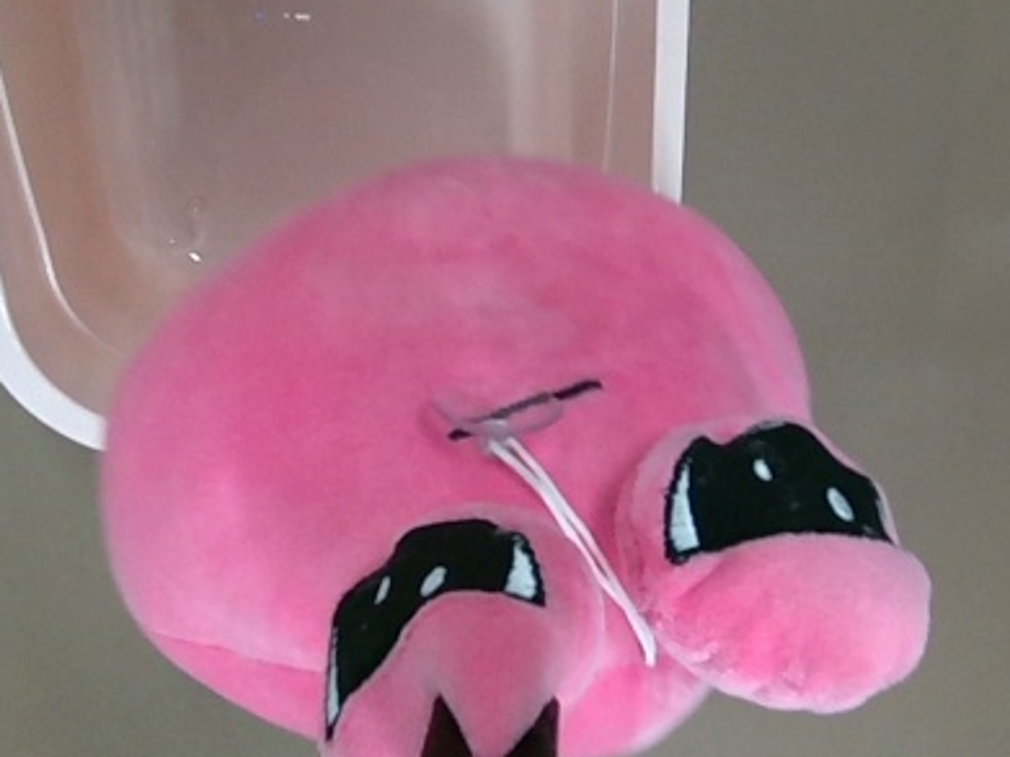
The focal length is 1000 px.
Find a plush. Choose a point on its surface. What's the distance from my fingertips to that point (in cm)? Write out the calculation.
Where the fingertips would meet: pixel (495, 750), depth ≈ 16.4 cm
Plush: pixel (453, 463), depth ≈ 19.2 cm
Forward = object depth − fingertip depth = 19.2 − 16.4 = 2.8 cm
Right of the fingertips ≈ -1.0 cm
Down from the fingertips ≈ -4.5 cm
Distance = √(forward² + right² + down²) = √(2.8² + (-1.0)² + (-4.5)²) = 5.4 cm
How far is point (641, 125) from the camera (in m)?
0.35
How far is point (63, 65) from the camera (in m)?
0.39
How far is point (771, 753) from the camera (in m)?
0.66
